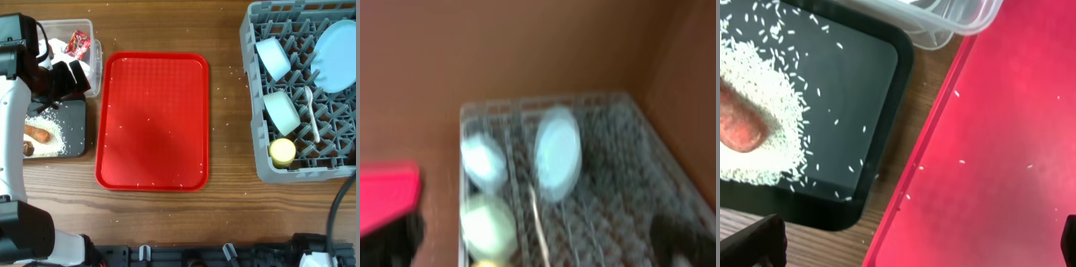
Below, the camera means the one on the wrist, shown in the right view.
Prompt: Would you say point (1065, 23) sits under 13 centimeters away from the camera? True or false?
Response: False

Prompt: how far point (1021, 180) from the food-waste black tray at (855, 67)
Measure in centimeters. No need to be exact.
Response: 22

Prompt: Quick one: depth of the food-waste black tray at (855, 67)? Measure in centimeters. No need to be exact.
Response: 27

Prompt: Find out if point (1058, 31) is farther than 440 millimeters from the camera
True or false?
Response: False

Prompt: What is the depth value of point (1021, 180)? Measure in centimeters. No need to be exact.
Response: 31

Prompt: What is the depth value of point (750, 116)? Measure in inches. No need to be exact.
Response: 10

